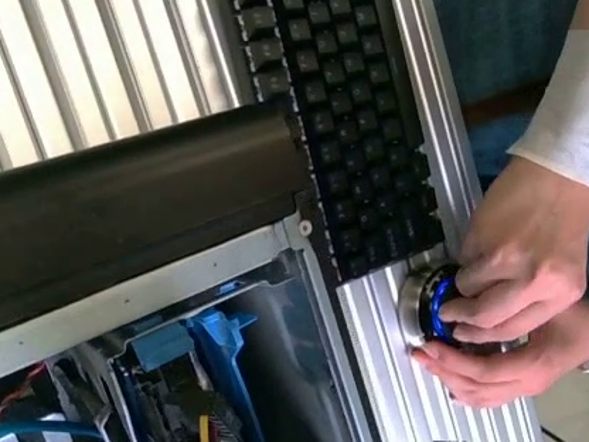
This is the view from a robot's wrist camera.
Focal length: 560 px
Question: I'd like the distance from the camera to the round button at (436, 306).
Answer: 40 cm.

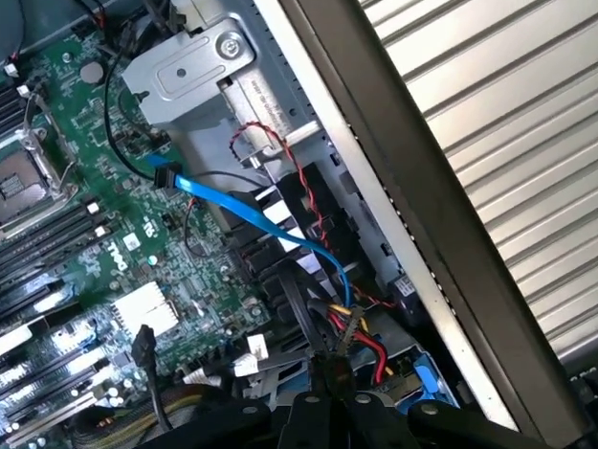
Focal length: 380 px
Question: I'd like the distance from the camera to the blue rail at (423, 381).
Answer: 20 cm.

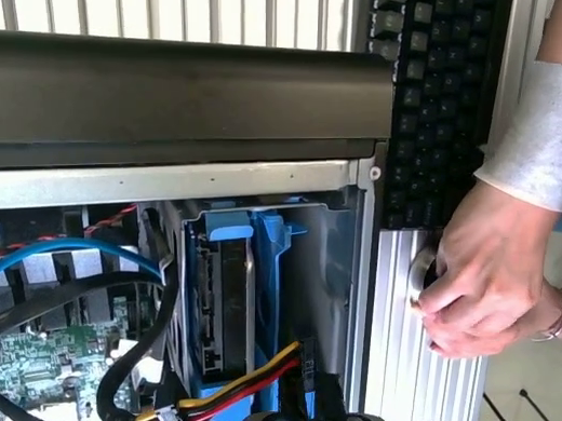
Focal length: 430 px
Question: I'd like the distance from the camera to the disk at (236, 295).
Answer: 17 cm.

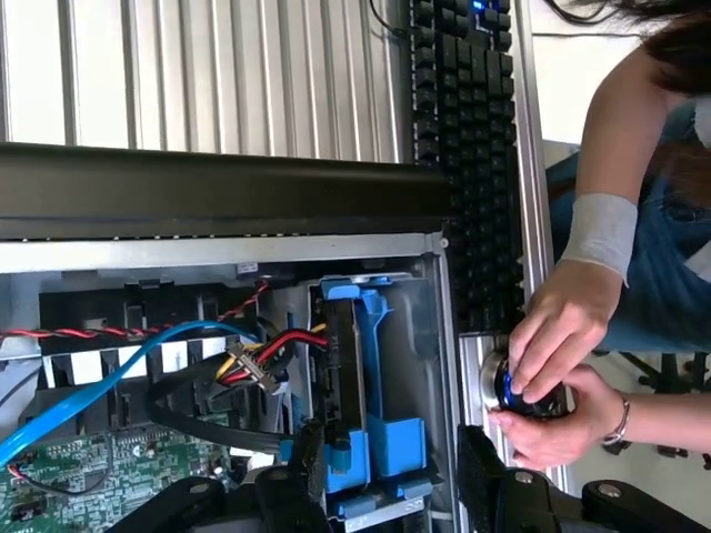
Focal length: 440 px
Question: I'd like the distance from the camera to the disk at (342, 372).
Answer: 22 cm.

